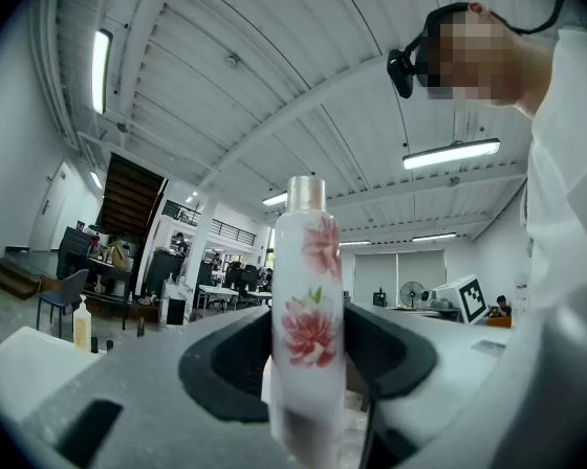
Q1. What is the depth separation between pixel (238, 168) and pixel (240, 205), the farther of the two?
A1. About 122 centimeters.

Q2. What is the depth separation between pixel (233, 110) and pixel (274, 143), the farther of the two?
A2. About 48 centimeters.

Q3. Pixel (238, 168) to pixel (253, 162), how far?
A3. It's about 35 centimeters.

